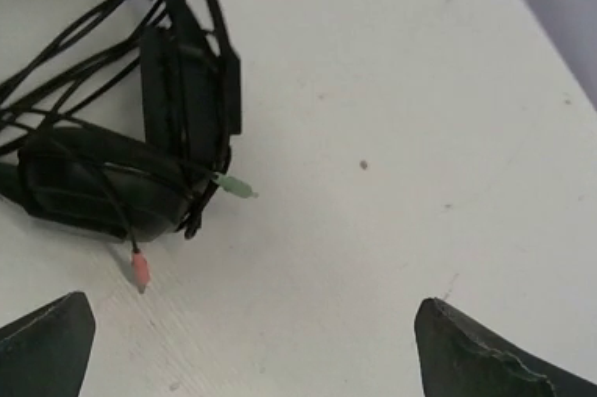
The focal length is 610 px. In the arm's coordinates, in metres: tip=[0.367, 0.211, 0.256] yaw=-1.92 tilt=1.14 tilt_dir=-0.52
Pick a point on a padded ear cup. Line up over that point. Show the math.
Padded ear cup: at (64, 164)
Spot straight below the gripper: (131, 352)
Offset right in the picture ≈ -0.046 m
Offset up in the picture ≈ 0.088 m
Picture right, in the arm's axes = (cos(yaw), sin(yaw)) = (cos(-1.92), sin(-1.92)) = (-0.342, -0.940)
Picture up, in the arm's axes = (-sin(yaw), cos(yaw)) = (0.940, -0.342)
Move = offset right * picture right + offset up * picture up = -0.046 * (-0.342, -0.940) + 0.088 * (0.940, -0.342) = (0.098, 0.013) m
Goal = tip + move = (0.367, 0.211) + (0.098, 0.013) = (0.465, 0.224) m
Length of the move = sqrt(0.098^2 + 0.013^2) = 0.099 m
Lined up before the move (within 0.02 m)? 0.099 >= 0.02, so no
